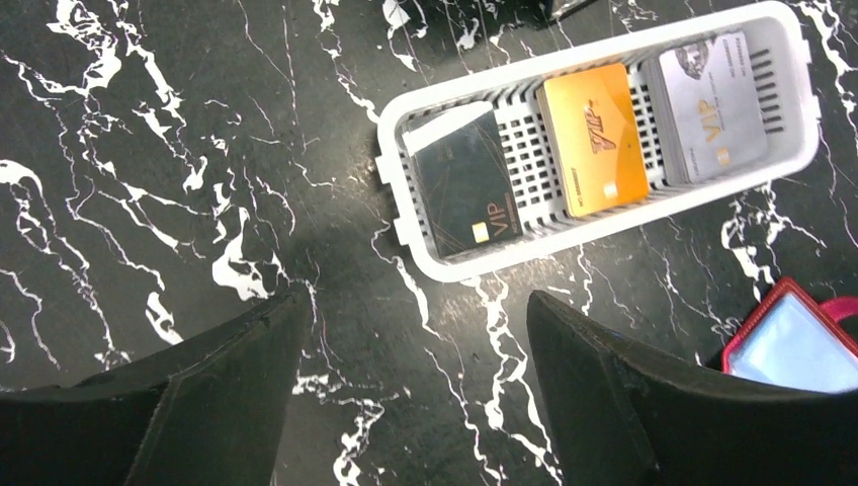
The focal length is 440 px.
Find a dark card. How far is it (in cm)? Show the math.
Position in the image: (451, 142)
Edges: (445, 113), (483, 244)
Span in pixels = √((483 - 445)² + (244 - 113)²) = 136 px
True span ≈ 8.2 cm
Depth = focal length × true span / span in pixels = 440 × 8.2 / 136 = 26.5 cm
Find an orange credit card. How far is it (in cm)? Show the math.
Position in the image: (585, 98)
Edges: (552, 150), (636, 131)
Span in pixels = √((636 - 552)² + (150 - 131)²) = 86 px
True span ≈ 5.6 cm
Depth = focal length × true span / span in pixels = 440 × 5.6 / 86 = 28.7 cm
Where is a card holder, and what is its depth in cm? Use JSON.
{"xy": [790, 349], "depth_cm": 32.0}
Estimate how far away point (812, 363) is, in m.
0.32
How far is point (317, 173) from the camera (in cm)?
27.3
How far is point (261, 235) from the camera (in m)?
0.27
